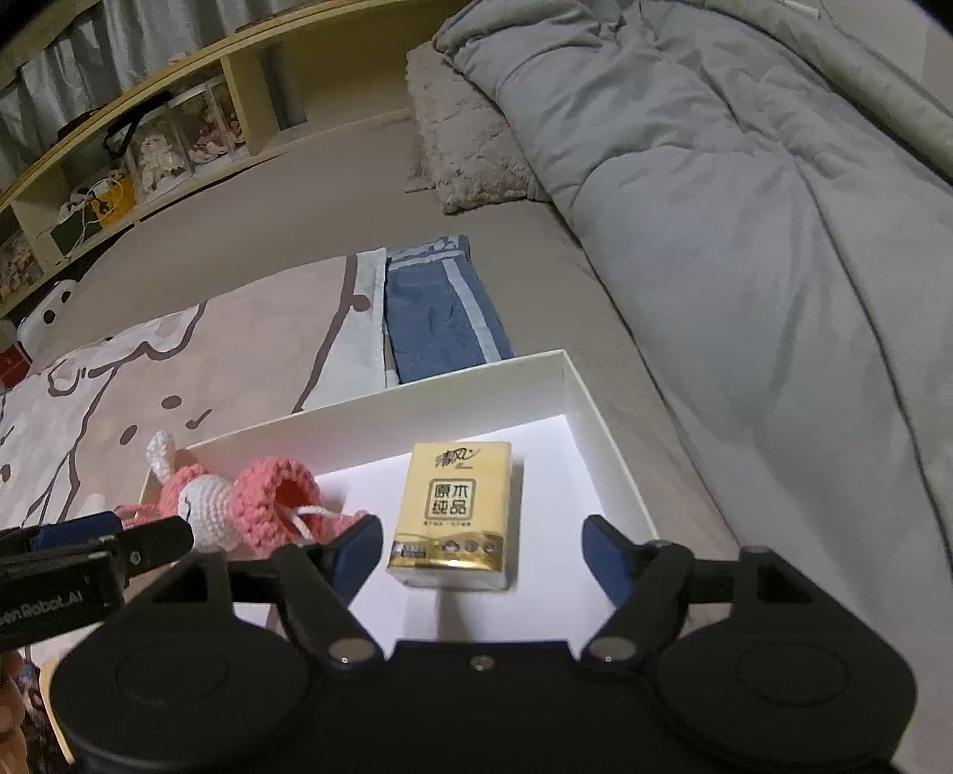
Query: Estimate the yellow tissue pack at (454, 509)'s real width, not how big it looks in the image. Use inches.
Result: Maybe 2.0 in.
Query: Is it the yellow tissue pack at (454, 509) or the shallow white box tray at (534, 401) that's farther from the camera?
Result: The shallow white box tray lies farther out.
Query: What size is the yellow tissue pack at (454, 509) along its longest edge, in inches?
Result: Roughly 2.8 in.
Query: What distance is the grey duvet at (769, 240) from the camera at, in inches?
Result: Somewhere near 8.4 in.
